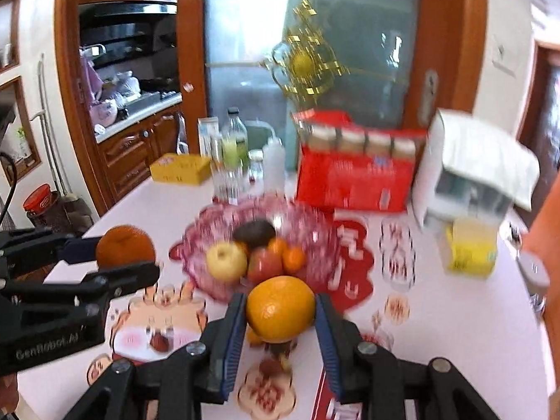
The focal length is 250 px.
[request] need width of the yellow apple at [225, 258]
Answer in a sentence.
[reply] From the image, the width of the yellow apple at [225, 258] is estimated at 68 mm.
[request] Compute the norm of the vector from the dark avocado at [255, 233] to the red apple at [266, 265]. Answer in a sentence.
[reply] Measured in 3D, the distance from the dark avocado at [255, 233] to the red apple at [266, 265] is 87 mm.
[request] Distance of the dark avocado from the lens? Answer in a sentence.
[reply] The camera sees the dark avocado at a depth of 467 mm.
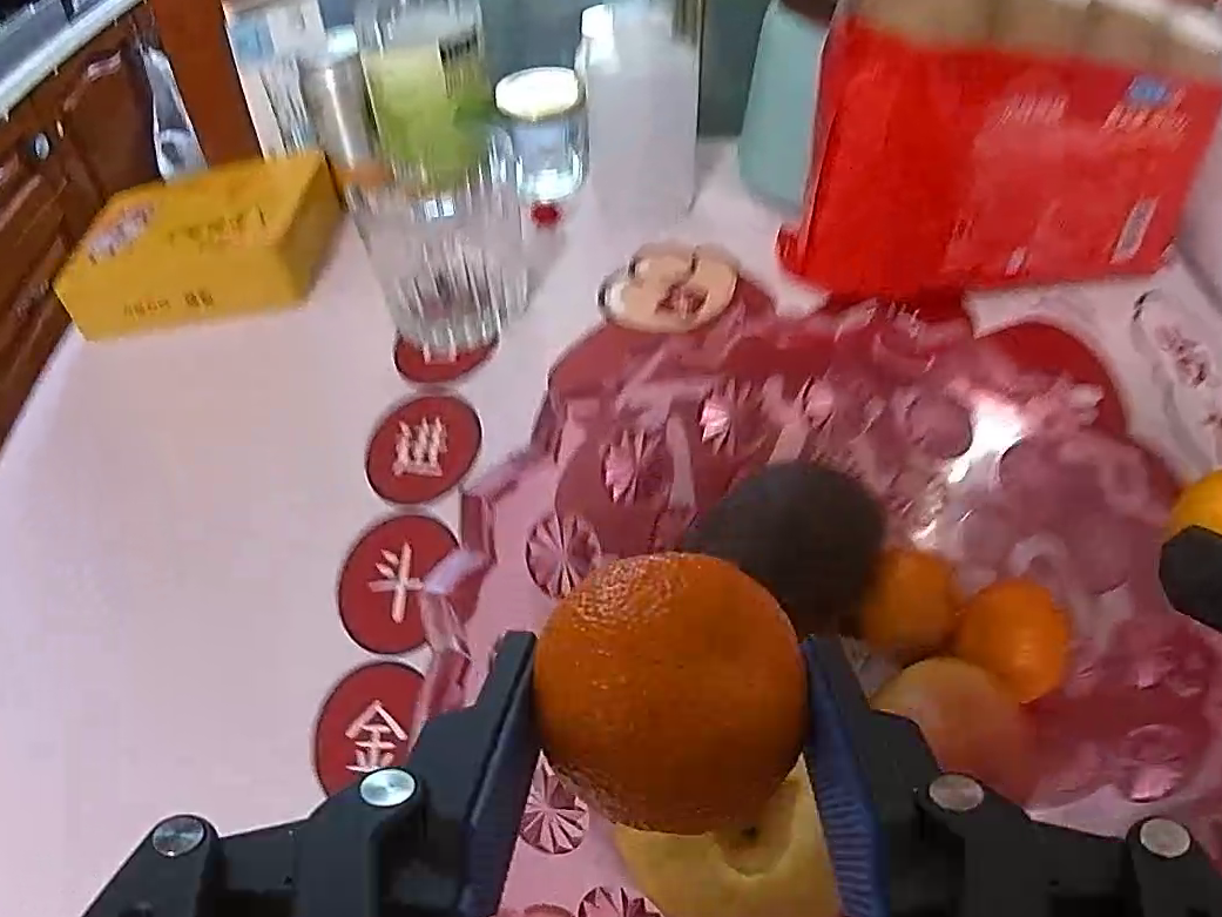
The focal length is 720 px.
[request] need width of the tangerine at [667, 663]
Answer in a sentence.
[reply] From the image, the width of the tangerine at [667, 663] is estimated at 39 mm.
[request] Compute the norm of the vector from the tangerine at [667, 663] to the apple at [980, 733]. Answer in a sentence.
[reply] Measured in 3D, the distance from the tangerine at [667, 663] to the apple at [980, 733] is 136 mm.
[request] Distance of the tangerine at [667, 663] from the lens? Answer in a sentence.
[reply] The camera sees the tangerine at [667, 663] at a depth of 95 mm.
